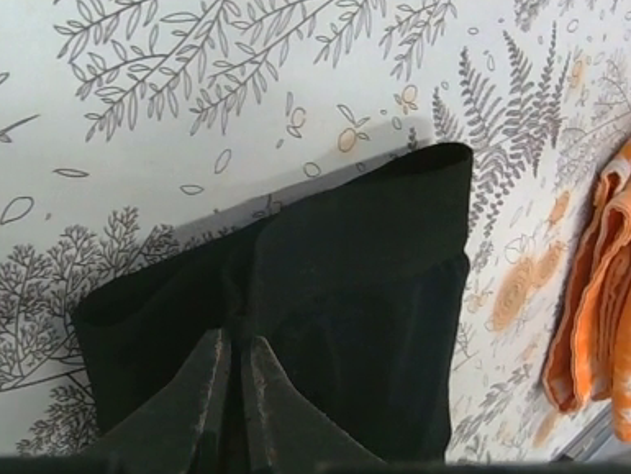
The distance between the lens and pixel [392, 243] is 9.7in.
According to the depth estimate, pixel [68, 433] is 6.6in from the camera.
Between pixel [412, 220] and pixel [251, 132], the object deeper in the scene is pixel [412, 220].
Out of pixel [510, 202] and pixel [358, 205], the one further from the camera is pixel [510, 202].
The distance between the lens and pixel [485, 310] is 14.1in.
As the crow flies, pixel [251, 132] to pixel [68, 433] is 3.9in.
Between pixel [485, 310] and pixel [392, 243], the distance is 5.2in.
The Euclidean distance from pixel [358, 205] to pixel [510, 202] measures 5.3in.
